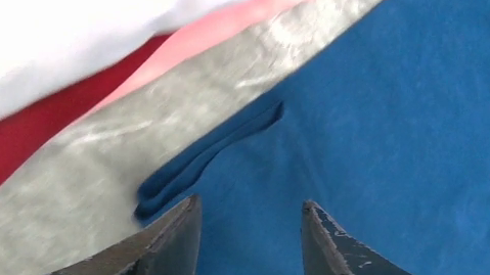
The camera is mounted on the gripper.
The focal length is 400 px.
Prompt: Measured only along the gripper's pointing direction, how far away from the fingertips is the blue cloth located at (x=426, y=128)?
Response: Around 11.2 centimetres to go.

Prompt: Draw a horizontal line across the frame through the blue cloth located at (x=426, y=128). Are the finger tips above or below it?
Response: In the frame, the finger tips are below the blue cloth located at (x=426, y=128).

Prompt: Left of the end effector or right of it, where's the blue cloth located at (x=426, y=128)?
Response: Right.

